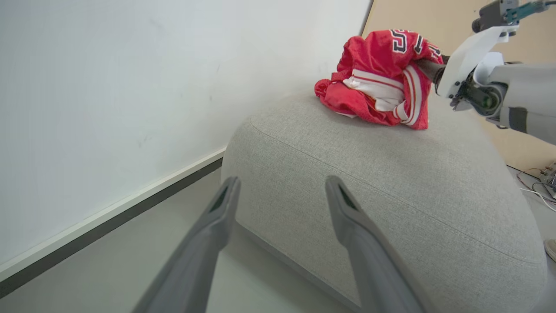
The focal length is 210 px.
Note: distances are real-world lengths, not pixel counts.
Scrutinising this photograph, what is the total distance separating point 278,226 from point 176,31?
0.451m

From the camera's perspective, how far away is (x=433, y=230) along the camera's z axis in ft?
0.930

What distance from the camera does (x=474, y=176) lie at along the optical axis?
331 millimetres

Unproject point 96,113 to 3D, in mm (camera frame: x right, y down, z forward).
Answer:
(-337, -96, 379)

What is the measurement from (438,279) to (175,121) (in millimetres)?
608

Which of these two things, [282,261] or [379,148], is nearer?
[379,148]

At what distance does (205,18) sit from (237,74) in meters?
0.184

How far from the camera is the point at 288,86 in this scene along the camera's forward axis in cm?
94.2

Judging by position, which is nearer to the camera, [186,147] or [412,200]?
[412,200]

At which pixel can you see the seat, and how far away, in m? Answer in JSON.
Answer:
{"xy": [391, 174], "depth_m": 0.320}

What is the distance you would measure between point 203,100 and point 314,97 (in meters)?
0.307

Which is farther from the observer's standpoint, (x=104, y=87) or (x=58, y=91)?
(x=104, y=87)

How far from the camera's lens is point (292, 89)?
0.996 m

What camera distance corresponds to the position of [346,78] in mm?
403

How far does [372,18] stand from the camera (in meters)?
1.384

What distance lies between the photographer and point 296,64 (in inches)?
35.86

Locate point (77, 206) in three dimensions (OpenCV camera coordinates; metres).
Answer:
(-0.417, 0.085, 0.422)

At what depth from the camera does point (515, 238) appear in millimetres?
269
